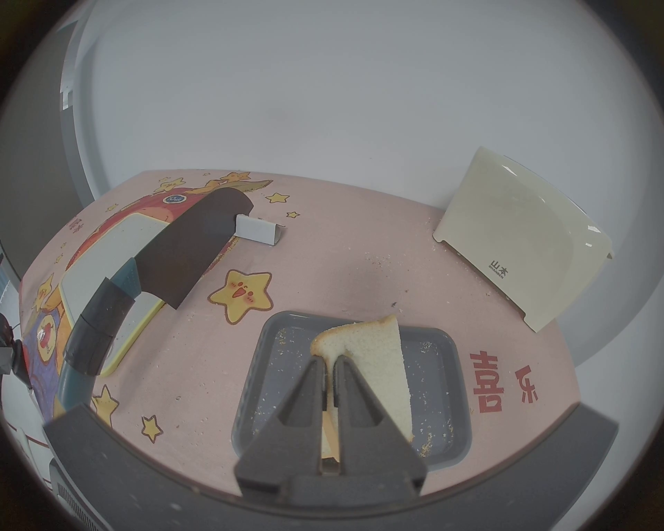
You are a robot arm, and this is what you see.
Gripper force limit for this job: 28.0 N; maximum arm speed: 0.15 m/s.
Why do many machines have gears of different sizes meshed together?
Meshing gears of different sizes lets a machine trade speed for turning force, or the other way round.
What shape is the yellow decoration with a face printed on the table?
A five-pointed star.
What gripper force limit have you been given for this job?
The gripper force limit is 28.0 N.
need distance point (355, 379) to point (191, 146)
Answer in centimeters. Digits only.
62.1
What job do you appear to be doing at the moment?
I seem to be picking up or placing a piece of bread at a tray.
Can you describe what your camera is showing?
My gripper is over a piece of bread on a grey tray, on a pink table decorated with stars, with a large dark-bladed knife to the left and a cream-coloured appliance to the right.
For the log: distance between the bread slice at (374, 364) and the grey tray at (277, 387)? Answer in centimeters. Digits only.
6.7
